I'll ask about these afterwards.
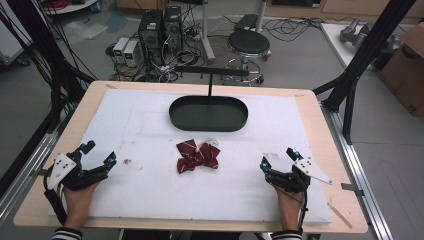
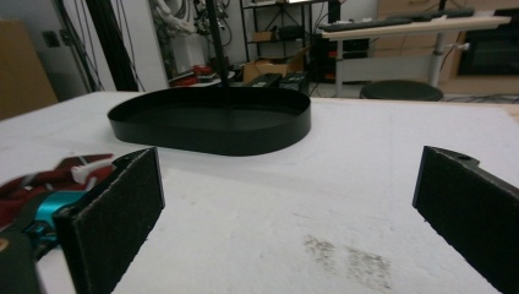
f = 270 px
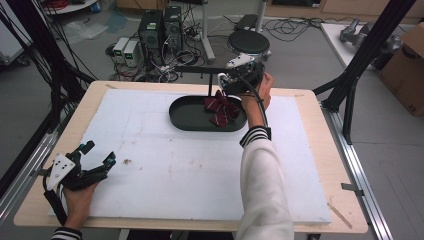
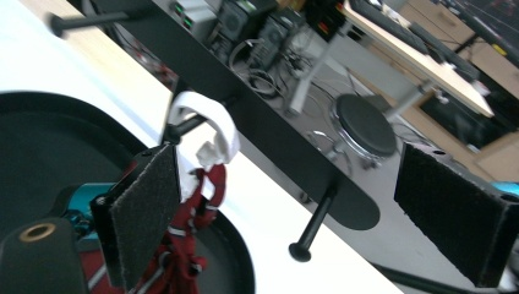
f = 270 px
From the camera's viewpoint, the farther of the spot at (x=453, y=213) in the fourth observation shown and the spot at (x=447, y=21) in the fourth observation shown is the spot at (x=447, y=21) in the fourth observation shown.
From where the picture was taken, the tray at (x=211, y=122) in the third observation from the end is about 0.4m away.
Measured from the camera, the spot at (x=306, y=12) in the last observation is 2.5m away.
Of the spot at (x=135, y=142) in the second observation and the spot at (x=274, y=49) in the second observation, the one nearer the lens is the spot at (x=135, y=142) in the second observation.
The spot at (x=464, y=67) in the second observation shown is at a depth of 2.1m.
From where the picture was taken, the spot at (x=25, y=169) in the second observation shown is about 0.3m away.
